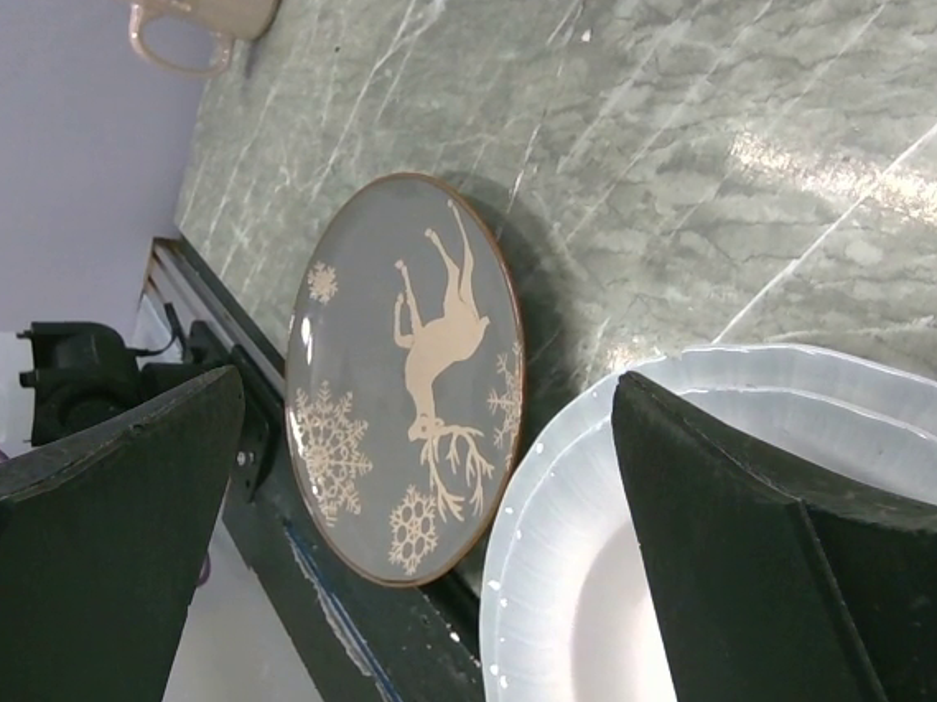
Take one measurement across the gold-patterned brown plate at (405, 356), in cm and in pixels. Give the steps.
Real size: about 20.6 cm
Opposite edges: (405, 175), (405, 584)
Size in the image = 584 - 175 = 409 px
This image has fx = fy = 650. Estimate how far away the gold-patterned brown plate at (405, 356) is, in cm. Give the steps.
Distance = focal length * real size / size in the image = 650 * 20.6 / 409 = 32.7 cm
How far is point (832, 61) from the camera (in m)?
0.206
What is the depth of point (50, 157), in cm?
65.6
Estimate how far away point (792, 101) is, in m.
0.215
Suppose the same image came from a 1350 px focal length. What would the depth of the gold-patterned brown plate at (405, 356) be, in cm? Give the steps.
Distance = focal length * real size / size in the image = 1350 * 20.6 / 409 = 68.0 cm
